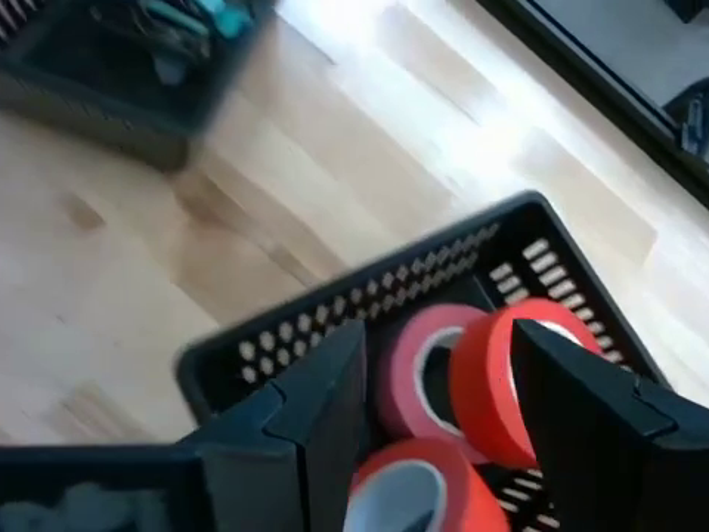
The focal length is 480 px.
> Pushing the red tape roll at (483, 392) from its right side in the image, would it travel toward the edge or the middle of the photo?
The middle
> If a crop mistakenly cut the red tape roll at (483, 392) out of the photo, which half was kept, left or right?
Left
